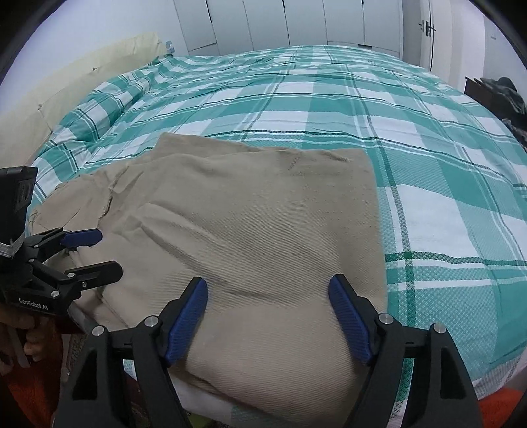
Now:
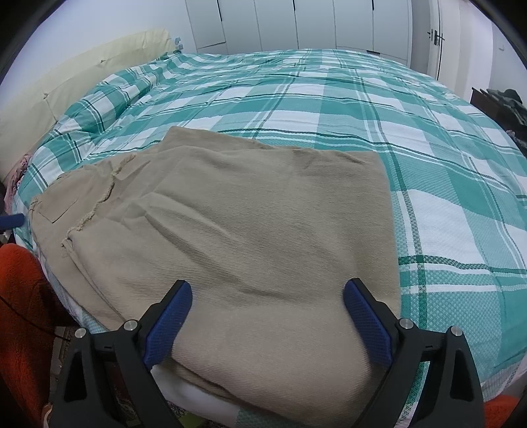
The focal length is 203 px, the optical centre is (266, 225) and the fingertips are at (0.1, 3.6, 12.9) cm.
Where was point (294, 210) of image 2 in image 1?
[277, 212]
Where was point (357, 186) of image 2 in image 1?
[342, 185]
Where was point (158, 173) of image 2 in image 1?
[152, 183]
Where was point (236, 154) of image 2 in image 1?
[224, 159]
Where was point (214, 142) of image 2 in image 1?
[203, 147]
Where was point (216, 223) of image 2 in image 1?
[204, 229]
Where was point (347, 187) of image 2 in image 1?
[331, 186]
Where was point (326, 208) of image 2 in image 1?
[311, 209]
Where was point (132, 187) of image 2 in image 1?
[130, 199]
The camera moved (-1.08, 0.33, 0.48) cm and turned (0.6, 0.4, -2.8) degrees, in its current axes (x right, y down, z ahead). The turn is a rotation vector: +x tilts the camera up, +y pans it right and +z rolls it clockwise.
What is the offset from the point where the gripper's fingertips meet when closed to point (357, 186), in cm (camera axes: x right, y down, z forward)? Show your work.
Same point in image 1: (342, 185)
Lens distortion: too large to triangulate
Depth by eye ≈ 13.8 cm
Right of the camera ≈ 6.8 cm
Down from the camera ≈ -2.9 cm
Offset = (right, down, depth) − fingertips = (6.8, -2.9, 13.8) − (0.1, 3.6, 12.9) = (6.7, -6.5, 0.9) cm
Between the fingers? no
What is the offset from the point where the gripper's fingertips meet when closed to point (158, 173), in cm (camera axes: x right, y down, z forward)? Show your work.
Same point in image 1: (152, 183)
Lens distortion: too large to triangulate
Depth by eye ≈ 18.9 cm
Right of the camera ≈ -11.4 cm
Down from the camera ≈ -5.6 cm
Offset = (right, down, depth) − fingertips = (-11.4, -5.6, 18.9) − (0.1, 3.6, 12.9) = (-11.5, -9.2, 6.0) cm
Between the fingers? no
